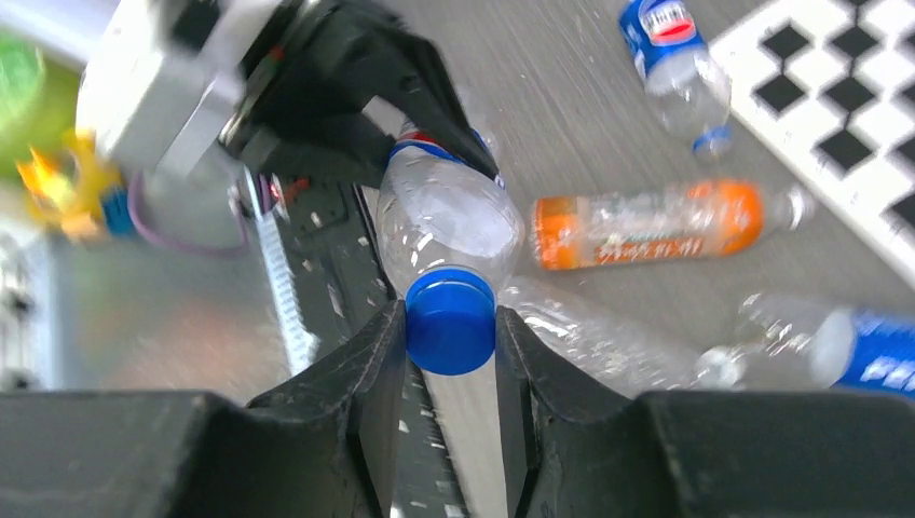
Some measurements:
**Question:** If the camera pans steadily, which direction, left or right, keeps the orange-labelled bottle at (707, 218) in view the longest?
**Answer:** right

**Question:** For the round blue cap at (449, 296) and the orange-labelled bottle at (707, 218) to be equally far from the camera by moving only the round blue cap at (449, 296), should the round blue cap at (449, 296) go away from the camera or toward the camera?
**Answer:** away from the camera

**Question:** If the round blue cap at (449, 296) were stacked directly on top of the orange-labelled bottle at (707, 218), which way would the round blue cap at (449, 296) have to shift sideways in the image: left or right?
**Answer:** right

